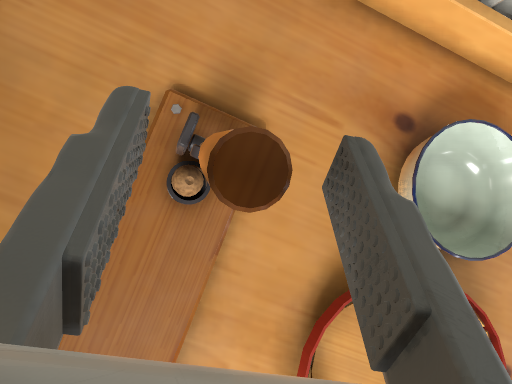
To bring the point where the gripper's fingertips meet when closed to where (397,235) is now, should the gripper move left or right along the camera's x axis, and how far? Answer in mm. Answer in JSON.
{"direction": "right", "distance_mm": 37}

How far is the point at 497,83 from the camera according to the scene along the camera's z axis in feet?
1.909

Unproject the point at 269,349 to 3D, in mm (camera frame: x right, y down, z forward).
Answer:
(16, 183, 496)

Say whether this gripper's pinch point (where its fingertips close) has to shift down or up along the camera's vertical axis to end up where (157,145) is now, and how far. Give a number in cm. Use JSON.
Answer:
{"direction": "up", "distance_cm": 2.9}

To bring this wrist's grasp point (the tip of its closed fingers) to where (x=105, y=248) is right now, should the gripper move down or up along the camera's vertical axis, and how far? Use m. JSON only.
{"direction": "down", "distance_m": 0.032}

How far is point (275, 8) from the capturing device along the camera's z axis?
51.4cm

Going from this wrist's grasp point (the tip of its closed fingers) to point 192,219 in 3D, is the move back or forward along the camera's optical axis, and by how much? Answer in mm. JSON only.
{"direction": "forward", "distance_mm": 318}

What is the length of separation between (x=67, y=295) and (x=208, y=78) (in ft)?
1.455

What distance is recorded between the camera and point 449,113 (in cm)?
56.3

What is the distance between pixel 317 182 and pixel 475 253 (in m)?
0.201

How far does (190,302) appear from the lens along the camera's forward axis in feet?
1.504

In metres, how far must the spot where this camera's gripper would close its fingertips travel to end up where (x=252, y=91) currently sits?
0.372

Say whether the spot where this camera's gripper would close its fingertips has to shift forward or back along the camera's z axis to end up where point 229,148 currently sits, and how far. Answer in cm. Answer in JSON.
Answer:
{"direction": "back", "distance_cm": 3.0}

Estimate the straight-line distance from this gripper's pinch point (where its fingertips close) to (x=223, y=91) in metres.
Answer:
0.366

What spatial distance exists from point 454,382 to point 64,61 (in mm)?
486

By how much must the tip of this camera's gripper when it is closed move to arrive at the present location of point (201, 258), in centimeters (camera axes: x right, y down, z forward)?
(-5.5, 9.3, 31.8)

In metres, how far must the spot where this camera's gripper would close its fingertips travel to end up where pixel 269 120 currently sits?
0.369

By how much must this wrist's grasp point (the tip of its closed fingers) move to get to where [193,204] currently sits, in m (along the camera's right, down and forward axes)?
(-0.063, 0.034, 0.319)

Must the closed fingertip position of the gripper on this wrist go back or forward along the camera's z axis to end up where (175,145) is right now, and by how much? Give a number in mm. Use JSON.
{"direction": "forward", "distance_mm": 317}

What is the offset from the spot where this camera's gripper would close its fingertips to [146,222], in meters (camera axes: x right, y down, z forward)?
(-0.111, 0.053, 0.307)
